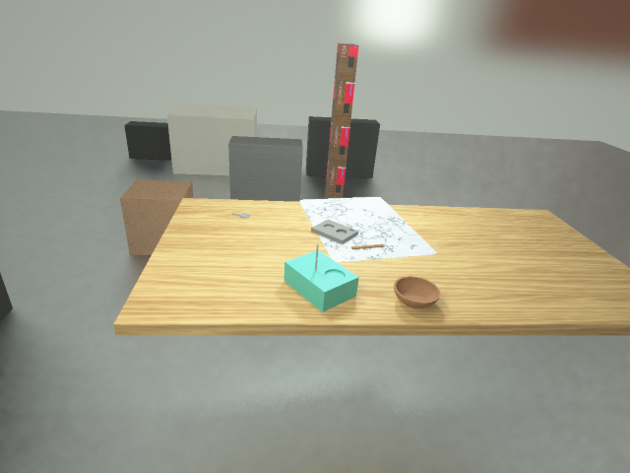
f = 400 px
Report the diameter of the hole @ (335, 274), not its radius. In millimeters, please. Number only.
44

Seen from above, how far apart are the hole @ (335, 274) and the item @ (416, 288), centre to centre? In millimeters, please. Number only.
171

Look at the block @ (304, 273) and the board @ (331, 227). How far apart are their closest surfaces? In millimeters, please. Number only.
137

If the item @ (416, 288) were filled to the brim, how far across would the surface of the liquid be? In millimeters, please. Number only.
86

